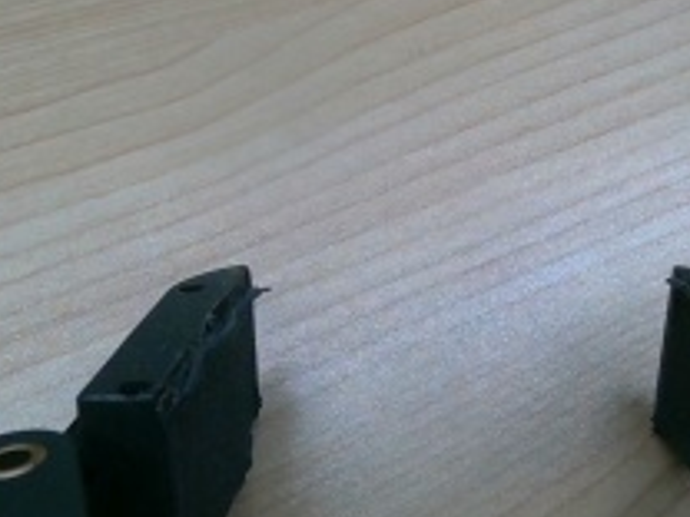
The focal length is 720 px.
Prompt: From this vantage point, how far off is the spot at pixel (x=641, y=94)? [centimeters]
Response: Roughly 13.9 centimeters.

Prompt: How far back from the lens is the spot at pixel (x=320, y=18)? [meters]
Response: Roughly 0.153 meters.

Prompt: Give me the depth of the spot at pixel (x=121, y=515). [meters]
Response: Roughly 0.070 meters.

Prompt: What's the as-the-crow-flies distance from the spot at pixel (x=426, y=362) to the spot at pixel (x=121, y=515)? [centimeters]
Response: Roughly 5.4 centimeters.

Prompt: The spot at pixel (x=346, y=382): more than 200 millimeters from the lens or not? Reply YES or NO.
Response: NO.

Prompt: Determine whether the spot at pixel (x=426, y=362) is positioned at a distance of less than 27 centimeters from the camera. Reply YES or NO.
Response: YES.

